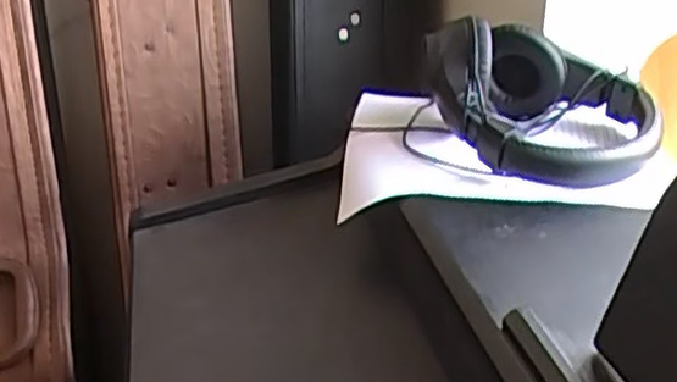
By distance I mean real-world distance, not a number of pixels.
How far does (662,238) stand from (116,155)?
30.60 inches

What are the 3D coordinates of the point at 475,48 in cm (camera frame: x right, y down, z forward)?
(10.9, -11.3, 66.4)

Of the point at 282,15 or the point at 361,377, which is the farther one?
the point at 282,15

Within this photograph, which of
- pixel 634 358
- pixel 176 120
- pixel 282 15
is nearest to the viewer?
pixel 634 358

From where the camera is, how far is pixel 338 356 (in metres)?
0.553

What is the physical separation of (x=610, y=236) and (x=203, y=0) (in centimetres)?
73.6

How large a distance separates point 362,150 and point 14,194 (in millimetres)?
534

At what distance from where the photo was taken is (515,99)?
2.465ft

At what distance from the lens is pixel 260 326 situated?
60.5 cm

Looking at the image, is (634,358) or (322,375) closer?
(634,358)

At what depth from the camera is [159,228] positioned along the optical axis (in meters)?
0.741

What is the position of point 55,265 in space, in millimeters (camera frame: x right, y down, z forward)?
(-341, 90, 1017)

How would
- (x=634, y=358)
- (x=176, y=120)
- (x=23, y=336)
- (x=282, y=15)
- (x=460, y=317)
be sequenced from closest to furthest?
(x=634, y=358), (x=460, y=317), (x=23, y=336), (x=176, y=120), (x=282, y=15)

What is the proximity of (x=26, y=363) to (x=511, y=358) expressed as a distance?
2.292 feet

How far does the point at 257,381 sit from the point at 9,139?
0.604 m

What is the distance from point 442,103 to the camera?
707mm

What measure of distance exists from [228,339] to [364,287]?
10.4 centimetres

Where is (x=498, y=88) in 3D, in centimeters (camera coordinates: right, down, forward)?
(13.8, -8.8, 71.8)

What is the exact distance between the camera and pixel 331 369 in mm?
546

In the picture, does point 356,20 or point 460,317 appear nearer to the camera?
point 460,317

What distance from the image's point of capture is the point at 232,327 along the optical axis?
0.607m

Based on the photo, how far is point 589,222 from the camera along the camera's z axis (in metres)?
0.570

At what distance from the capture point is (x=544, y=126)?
72.3 cm
